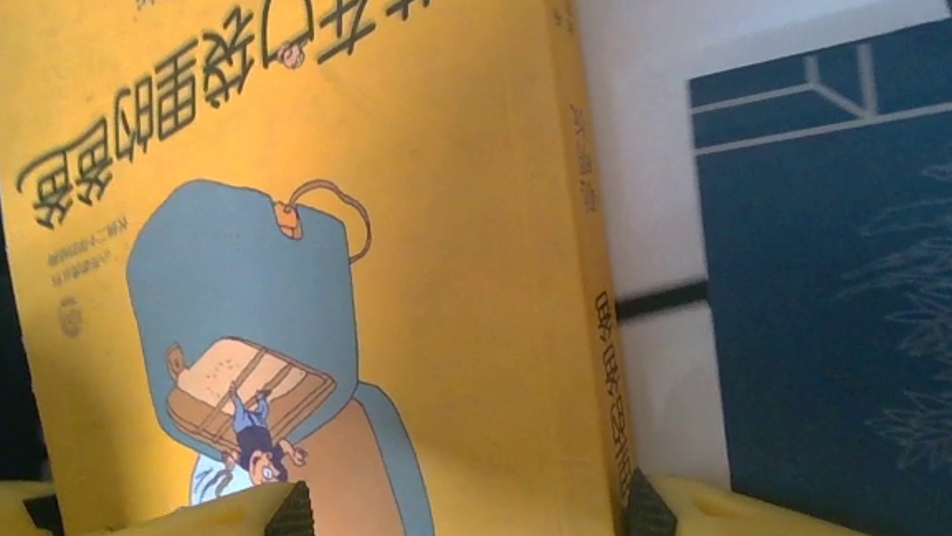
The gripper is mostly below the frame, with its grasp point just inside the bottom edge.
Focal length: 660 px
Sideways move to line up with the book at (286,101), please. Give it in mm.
Lining my fingers up with the book at (286,101) takes a sideways move of 30 millimetres left.
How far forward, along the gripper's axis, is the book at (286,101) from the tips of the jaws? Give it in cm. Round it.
Along the gripper's pointing direction, the book at (286,101) lies ahead of the fingertips by 4 centimetres.
